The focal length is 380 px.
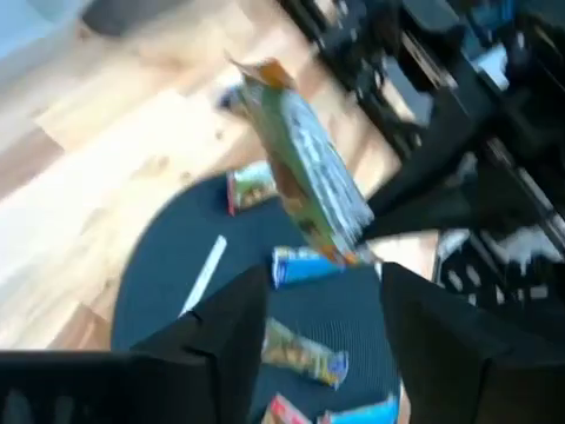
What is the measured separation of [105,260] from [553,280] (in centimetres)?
30.4

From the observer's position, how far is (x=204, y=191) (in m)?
0.398

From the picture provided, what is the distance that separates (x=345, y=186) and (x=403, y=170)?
0.110ft

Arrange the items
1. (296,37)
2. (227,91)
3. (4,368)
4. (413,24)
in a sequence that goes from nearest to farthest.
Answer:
(4,368), (413,24), (227,91), (296,37)

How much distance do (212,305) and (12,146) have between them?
0.299 metres

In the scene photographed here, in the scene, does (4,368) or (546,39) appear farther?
(546,39)

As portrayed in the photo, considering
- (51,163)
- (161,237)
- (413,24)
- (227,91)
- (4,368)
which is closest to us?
(4,368)

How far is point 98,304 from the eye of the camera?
0.295m

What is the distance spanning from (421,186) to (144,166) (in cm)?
27.2

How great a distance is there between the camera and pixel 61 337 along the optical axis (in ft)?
0.892

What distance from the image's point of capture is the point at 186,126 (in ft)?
1.365

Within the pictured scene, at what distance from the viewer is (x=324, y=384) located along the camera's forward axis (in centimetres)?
41.0

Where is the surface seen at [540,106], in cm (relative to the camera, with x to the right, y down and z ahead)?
(10.7, -4.4, 15.5)

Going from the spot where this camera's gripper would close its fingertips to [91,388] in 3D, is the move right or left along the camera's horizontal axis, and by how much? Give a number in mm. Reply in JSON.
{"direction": "left", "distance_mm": 31}

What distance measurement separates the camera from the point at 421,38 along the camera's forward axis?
186 millimetres

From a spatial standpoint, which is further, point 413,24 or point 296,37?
point 296,37

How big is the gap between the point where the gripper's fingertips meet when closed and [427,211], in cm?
8.7

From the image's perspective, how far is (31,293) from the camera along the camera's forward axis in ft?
0.883

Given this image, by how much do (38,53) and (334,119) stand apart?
426mm

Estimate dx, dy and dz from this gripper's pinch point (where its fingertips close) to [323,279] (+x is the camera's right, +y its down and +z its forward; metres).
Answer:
(0.037, 0.063, 0.361)

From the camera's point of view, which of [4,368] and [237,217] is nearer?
[4,368]

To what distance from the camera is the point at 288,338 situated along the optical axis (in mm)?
373

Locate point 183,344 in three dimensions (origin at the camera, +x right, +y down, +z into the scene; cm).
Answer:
(-1.6, 2.1, 6.2)

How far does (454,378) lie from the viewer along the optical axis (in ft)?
0.219

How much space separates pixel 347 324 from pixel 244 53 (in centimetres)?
38.7

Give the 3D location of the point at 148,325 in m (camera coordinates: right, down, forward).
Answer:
(-0.109, 0.093, 0.313)

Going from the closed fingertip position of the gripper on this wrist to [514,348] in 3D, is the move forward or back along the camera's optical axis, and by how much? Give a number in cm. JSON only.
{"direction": "back", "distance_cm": 5.0}
